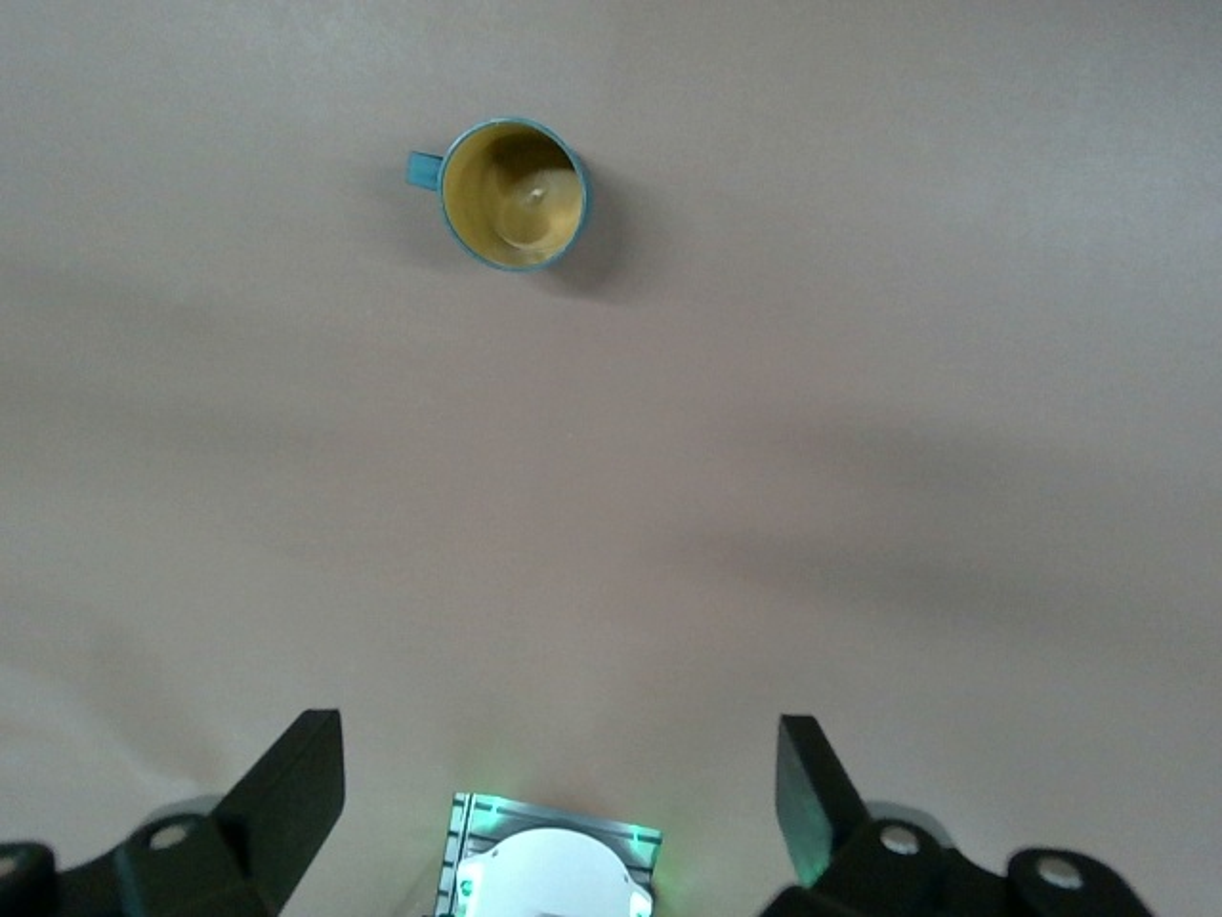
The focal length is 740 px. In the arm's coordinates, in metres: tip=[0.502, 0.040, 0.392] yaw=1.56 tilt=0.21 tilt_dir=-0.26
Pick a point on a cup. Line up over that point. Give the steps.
Cup: at (510, 186)
Where the gripper would land: (622, 374)
Error right in the image ≈ -0.074 m
Error up in the image ≈ 0.130 m
Image right, in the arm's axes = (cos(yaw), sin(yaw)) = (cos(1.56), sin(1.56)) = (0.011, 1.000)
Image up, in the arm's axes = (-sin(yaw), cos(yaw)) = (-1.000, 0.011)
Move = error right × image right + error up × image up = -0.074 × (0.011, 1.000) + 0.130 × (-1.000, 0.011) = (-0.131, -0.073) m
New position = tip + move = (0.502, 0.040) + (-0.131, -0.073) = (0.371, -0.033) m
Length of the move = √((-0.131)² + (-0.073)²) = 0.150 m
Lined up already (within 0.02 m)? 0.150 ≥ 0.02, so no
